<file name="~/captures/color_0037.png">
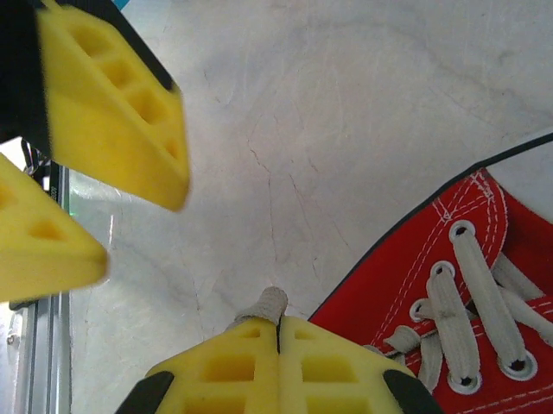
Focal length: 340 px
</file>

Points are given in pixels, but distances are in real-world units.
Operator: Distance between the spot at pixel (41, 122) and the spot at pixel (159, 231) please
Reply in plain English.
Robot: It comes to 165 mm.
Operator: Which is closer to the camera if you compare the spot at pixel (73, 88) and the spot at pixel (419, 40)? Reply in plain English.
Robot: Looks like the spot at pixel (73, 88).
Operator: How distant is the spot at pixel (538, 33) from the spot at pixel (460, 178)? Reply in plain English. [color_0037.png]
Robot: ~95 mm
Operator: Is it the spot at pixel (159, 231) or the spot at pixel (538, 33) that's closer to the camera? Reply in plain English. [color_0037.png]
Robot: That's the spot at pixel (538, 33).
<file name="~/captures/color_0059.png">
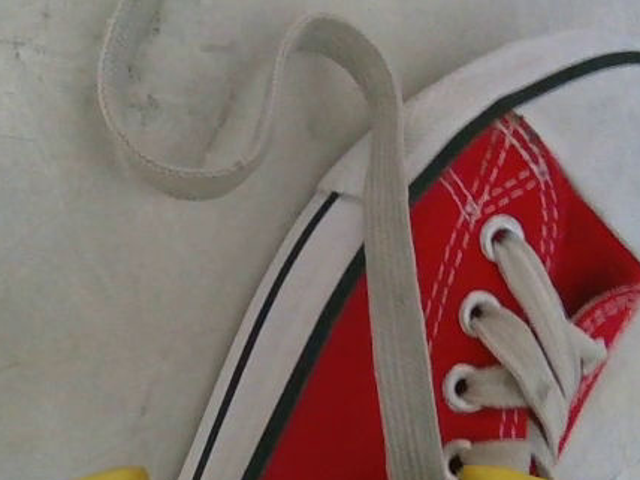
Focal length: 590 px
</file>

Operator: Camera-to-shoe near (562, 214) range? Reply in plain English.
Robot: Around 130 mm.
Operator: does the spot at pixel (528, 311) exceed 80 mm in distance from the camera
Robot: Yes
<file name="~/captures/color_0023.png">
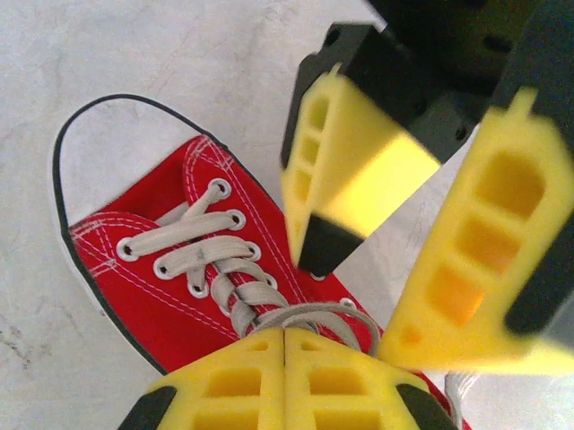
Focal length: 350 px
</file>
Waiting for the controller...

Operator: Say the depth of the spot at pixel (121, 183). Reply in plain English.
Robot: Roughly 145 mm.
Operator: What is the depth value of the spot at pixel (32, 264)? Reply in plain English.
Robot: Its depth is about 168 mm.
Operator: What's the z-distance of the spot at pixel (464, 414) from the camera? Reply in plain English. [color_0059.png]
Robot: Close to 116 mm.
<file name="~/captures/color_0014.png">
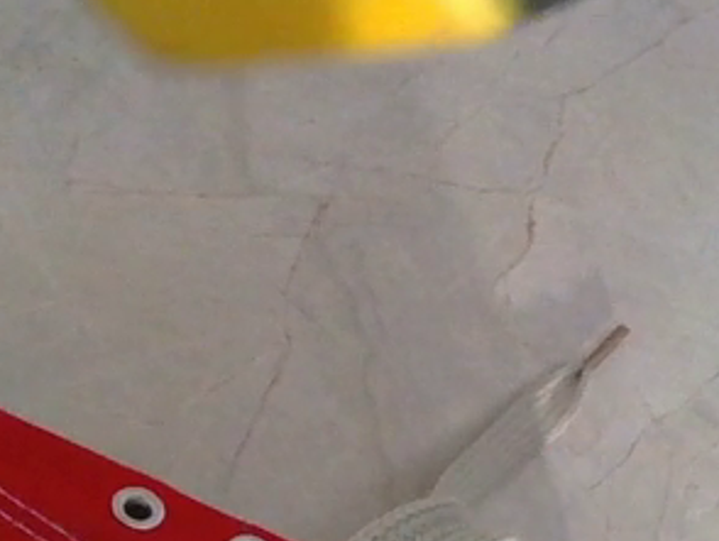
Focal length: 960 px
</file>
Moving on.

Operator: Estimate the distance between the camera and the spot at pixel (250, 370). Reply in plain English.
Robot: The spot at pixel (250, 370) sits about 204 mm away.
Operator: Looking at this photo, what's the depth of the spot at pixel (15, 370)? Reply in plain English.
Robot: The camera is 188 mm from the spot at pixel (15, 370).
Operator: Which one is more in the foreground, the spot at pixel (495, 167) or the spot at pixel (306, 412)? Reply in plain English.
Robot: The spot at pixel (306, 412) is nearer.
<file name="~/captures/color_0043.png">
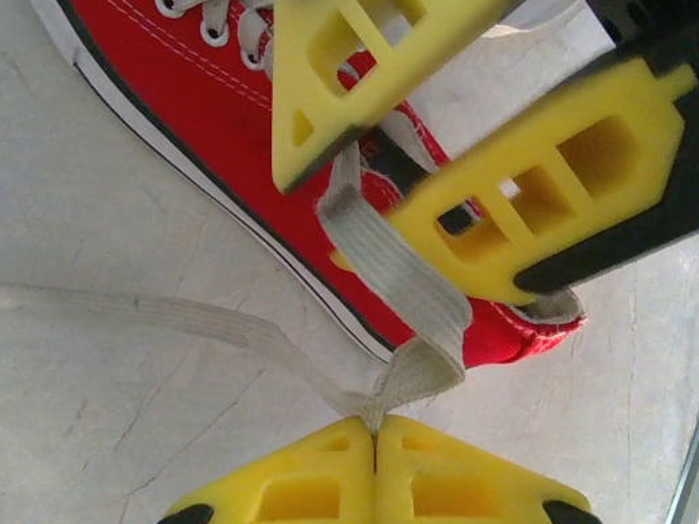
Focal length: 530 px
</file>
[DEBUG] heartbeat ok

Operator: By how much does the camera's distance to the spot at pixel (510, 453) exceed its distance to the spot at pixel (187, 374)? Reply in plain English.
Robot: The spot at pixel (510, 453) is 42 mm farther back.
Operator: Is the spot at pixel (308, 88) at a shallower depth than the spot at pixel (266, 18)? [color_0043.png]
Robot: Yes
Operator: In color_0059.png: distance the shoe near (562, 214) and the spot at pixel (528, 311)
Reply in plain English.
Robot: I get 24 mm.
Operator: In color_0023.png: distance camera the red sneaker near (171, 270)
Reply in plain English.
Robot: It's about 136 mm away.
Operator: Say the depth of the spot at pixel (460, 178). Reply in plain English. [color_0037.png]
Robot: The camera is 134 mm from the spot at pixel (460, 178).
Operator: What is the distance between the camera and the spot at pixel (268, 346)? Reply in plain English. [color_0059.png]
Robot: That's 114 mm.
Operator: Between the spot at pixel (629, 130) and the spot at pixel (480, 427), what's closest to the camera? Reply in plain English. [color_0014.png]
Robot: The spot at pixel (480, 427) is closest.
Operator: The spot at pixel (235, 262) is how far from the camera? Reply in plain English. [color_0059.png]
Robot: Depth: 129 mm.
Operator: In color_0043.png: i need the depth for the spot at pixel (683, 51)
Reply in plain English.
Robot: It's 65 mm away.
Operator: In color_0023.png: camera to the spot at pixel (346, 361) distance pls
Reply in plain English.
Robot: The depth is 72 mm.
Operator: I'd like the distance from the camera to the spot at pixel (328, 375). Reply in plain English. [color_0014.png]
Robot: It's roughly 209 mm from the lens.
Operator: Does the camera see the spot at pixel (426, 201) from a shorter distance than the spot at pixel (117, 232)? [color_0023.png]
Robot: No
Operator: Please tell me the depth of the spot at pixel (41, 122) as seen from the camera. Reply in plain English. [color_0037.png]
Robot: 118 mm, roughly.
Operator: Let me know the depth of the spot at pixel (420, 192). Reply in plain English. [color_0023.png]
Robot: About 212 mm from the camera.
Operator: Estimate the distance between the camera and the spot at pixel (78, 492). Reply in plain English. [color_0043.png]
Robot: Estimated at 177 mm.
